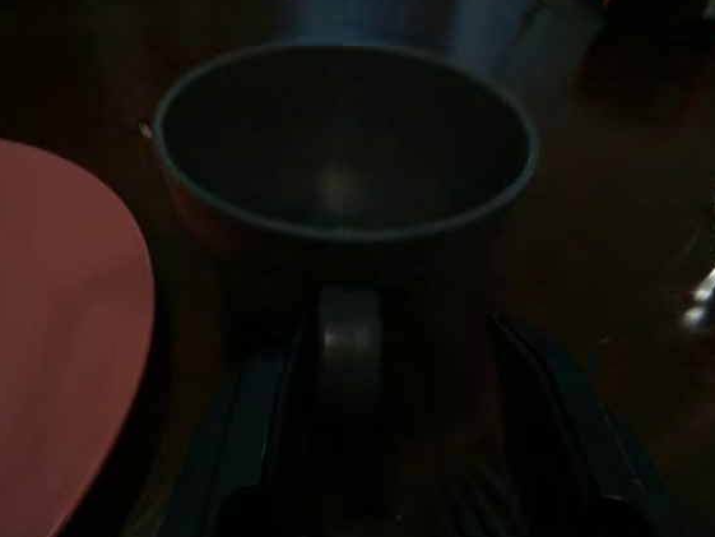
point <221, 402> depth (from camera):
7.8 cm
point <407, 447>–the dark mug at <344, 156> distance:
9.3 cm
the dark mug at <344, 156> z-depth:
17.4 cm
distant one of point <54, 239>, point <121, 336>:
Point <54, 239>
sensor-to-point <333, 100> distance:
16.6 cm
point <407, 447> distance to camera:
13.7 cm
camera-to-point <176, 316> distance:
17.2 cm
